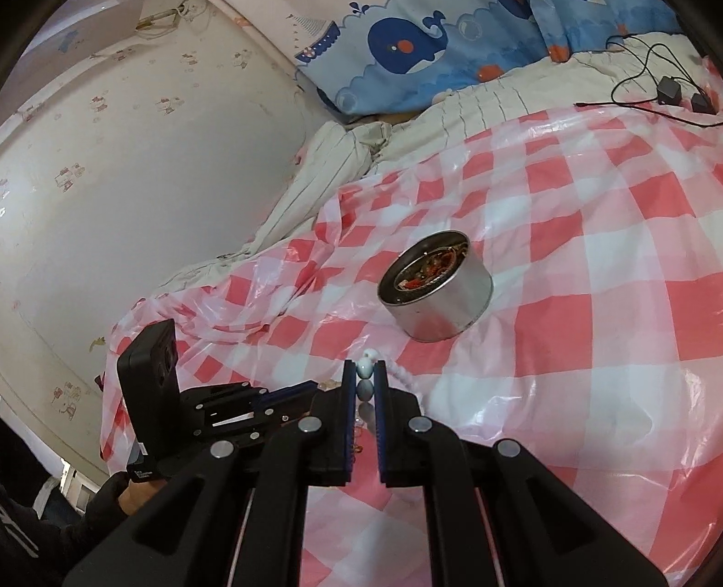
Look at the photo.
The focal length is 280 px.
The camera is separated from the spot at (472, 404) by 160 millimetres.
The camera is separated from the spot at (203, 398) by 217 millimetres.
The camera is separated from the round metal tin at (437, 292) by 207 millimetres.
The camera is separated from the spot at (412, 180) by 515 millimetres.
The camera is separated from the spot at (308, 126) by 1067 millimetres.
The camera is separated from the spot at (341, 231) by 554 millimetres.
